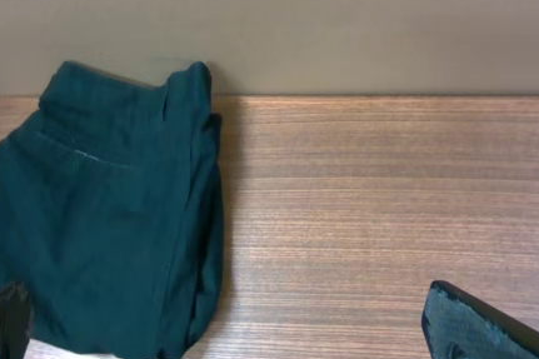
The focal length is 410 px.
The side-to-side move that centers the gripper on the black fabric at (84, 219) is 14.4 cm to the left.
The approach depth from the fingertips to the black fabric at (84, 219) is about 25.9 cm.
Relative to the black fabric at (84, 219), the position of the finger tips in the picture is lower.
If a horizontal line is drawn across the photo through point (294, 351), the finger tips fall above it.
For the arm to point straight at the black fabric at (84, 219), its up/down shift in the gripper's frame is 15.8 cm down.
